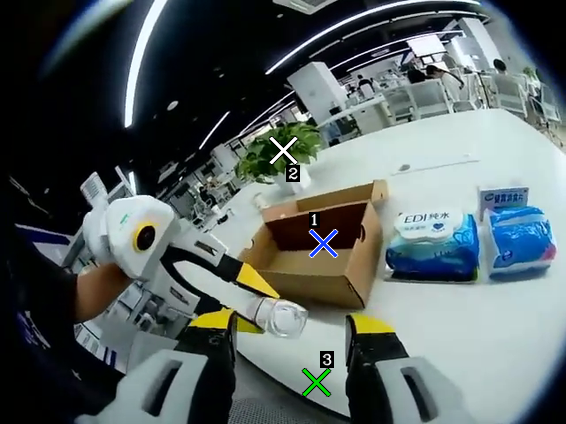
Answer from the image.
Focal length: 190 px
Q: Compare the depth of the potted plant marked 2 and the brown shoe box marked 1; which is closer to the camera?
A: the brown shoe box
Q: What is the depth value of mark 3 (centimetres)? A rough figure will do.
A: 19 centimetres
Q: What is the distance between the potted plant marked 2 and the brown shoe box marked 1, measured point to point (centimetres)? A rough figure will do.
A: 44 centimetres
